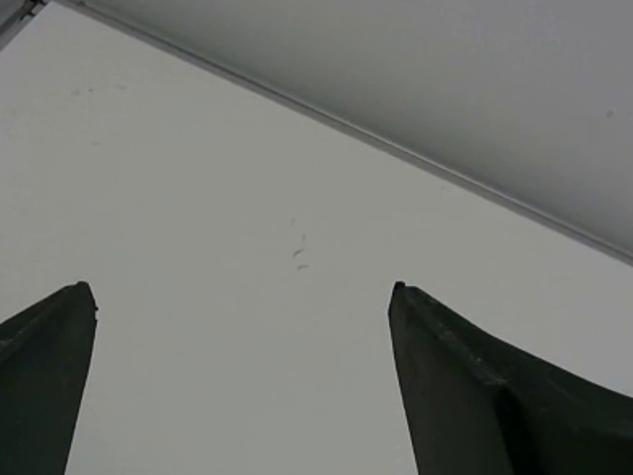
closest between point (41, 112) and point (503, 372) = point (503, 372)
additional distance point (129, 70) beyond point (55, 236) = 16.9 cm
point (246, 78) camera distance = 77.4 cm
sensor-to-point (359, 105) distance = 81.0 cm
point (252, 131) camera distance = 69.4 cm
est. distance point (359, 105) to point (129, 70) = 29.2 cm
